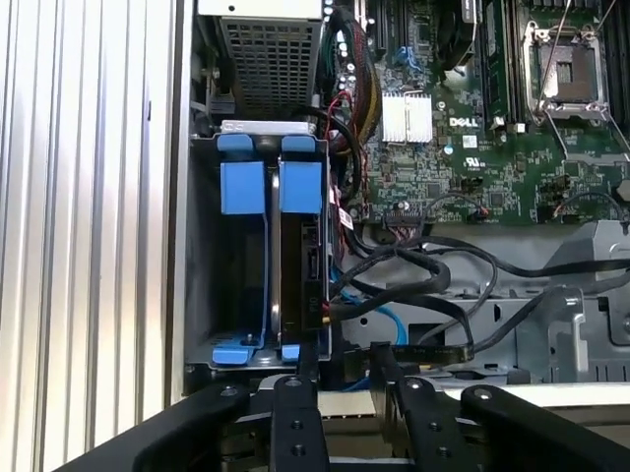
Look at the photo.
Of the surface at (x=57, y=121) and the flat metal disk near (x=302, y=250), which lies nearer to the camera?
The flat metal disk near (x=302, y=250).
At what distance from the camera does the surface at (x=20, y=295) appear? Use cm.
32.8cm.
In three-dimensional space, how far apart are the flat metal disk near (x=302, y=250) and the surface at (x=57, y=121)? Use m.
0.295m.
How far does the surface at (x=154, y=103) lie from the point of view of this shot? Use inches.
14.1in.
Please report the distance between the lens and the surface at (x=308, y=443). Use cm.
7.4cm.
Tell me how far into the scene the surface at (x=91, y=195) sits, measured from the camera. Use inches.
13.5in.
